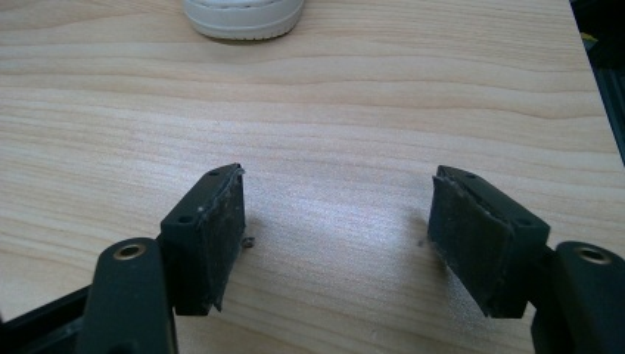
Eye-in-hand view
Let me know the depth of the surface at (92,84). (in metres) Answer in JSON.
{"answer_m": 0.14}
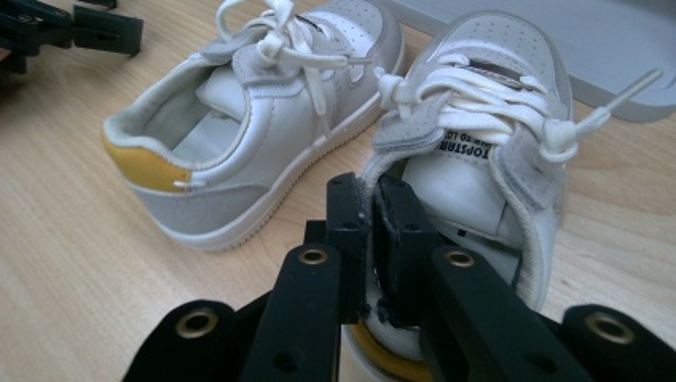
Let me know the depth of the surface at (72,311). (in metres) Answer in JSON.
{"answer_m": 0.17}
